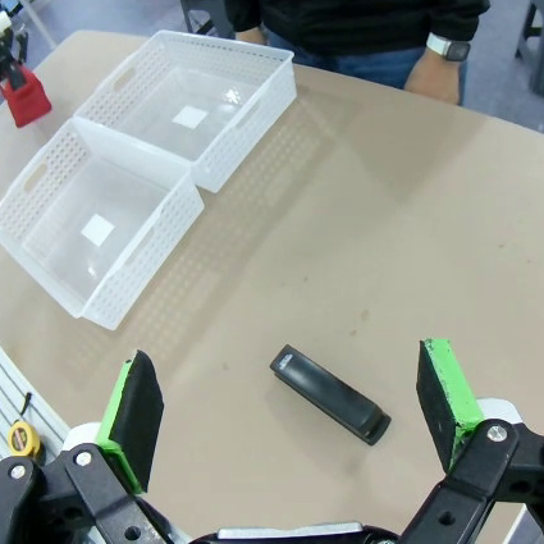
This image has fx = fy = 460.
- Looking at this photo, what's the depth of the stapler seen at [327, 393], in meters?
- Maybe 0.390 meters.
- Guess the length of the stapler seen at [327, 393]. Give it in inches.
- 4.7 inches end to end.
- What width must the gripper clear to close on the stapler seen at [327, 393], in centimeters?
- Around 3.2 centimeters, I'd say.
